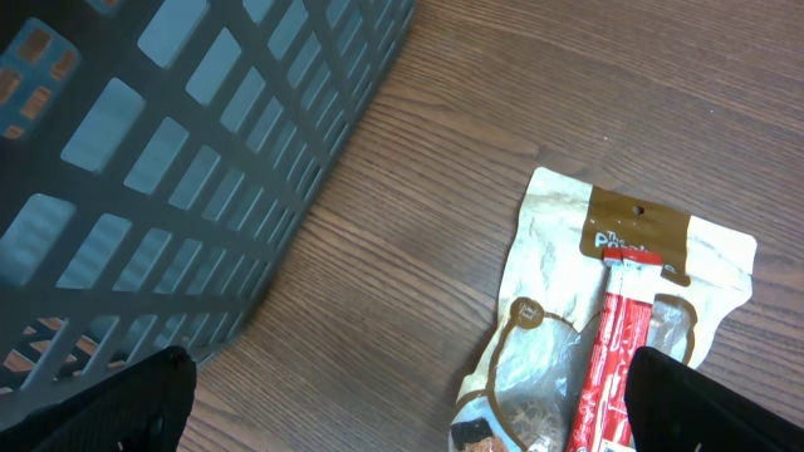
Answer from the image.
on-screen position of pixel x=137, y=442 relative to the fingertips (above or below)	below
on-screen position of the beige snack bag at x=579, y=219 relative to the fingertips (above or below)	above
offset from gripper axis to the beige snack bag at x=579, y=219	right by 13 centimetres and down by 5 centimetres
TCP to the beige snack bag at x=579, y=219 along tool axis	20 centimetres
